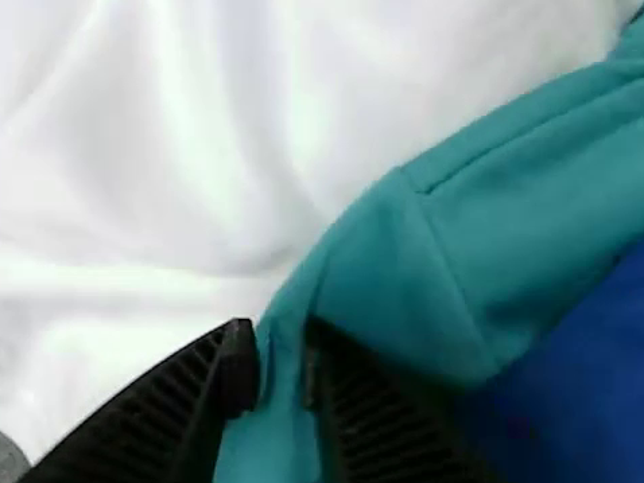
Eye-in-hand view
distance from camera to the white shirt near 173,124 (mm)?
150 mm
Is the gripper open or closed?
The gripper is partly open, with a small gap between its fingers.
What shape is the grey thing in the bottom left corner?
Rounded
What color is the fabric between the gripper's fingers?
Teal
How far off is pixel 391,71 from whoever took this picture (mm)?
143 mm
